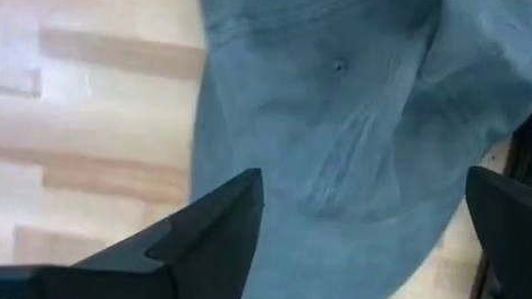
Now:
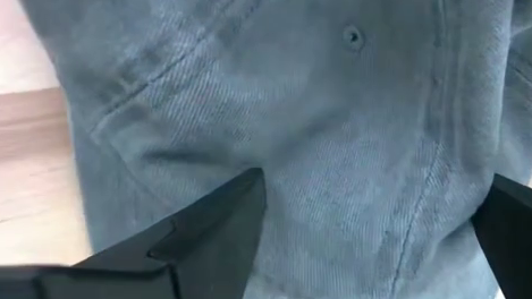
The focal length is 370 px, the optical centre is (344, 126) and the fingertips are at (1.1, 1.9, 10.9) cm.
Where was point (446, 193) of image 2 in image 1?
[349, 166]
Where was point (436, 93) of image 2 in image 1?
[366, 108]
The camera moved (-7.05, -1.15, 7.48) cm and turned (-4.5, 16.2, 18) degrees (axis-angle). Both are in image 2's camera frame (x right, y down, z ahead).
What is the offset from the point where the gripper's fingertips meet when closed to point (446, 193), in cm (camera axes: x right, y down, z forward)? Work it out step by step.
Match in image 1: (349, 166)
Lens distortion: small
Without the rotation = (349, 166) rotated by (4.5, -16.2, -18) degrees = (252, 151)
Parallax in x = 252 - 446 = -194 px
Pixels from centre = 252 - 344 = -92 px
Depth = (focal length * move right - pixels from centre * move ahead) / parallax = (370 * (-7.05) - (-92) * 7.48) / (-194) = (-2608.5 - (-688.16)) / (-194) = -1920.34 / (-194) = 9.9 cm
Right of the camera = (x - centre x) * depth / focal length = (446 - 344) * 9.9 / 370 = 2.7 cm
Down from the camera = (y - centre y) * depth / focal length = (193 - 126) * 9.9 / 370 = 1.8 cm
Offset = (right, down, depth) - fingertips = (2.7, 1.8, 9.9) - (1.1, 1.9, 10.9) = (1.6, -0.1, -1.0) cm
Between the fingers? yes
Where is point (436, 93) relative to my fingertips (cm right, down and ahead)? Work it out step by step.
Match in image 1: (366, 108)
Lens distortion: small
Without the rotation = (366, 108) rotated by (4.5, -16.2, -18) degrees = (250, 89)
Parallax in x = 250 - 436 = -186 px
Pixels from centre = 250 - 344 = -94 px
Depth = (focal length * move right - pixels from centre * move ahead) / parallax = (370 * (-7.05) - (-94) * 7.48) / (-186) = (-2608.5 - (-703.12)) / (-186) = -1905.38 / (-186) = 10.2 cm
Right of the camera = (x - centre x) * depth / focal length = (436 - 344) * 10.2 / 370 = 2.5 cm
Down from the camera = (y - centre y) * depth / focal length = (93 - 126) * 10.2 / 370 = -0.9 cm
Offset = (right, down, depth) - fingertips = (2.5, -0.9, 10.2) - (1.1, 1.9, 10.9) = (1.4, -2.8, -0.7) cm
Between the fingers? no
